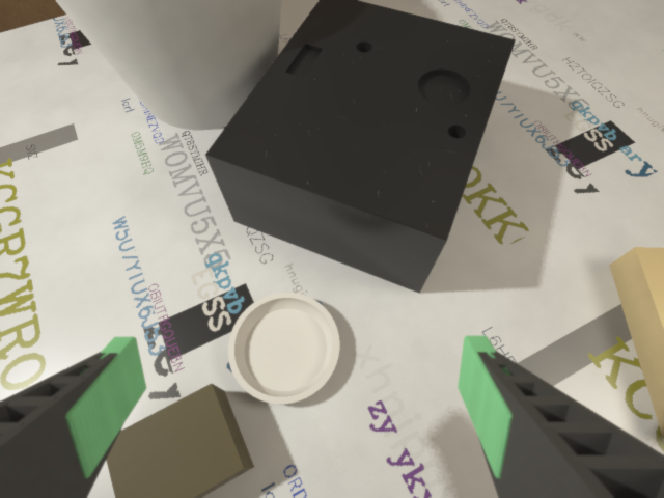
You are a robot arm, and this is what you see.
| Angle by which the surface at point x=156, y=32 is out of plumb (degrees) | 9 |
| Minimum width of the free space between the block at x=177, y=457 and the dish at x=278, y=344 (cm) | 1 |
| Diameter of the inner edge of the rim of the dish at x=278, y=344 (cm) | 5 |
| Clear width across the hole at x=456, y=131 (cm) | 1 |
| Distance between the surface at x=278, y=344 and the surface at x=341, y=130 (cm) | 12 |
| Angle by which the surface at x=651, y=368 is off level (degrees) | 90 |
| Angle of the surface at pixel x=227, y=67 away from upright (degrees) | 10 |
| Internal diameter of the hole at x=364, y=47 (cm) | 1 |
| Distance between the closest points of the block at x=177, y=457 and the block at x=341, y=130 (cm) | 10 |
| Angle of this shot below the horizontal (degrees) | 63 |
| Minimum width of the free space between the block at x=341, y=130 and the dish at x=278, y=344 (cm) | 3 |
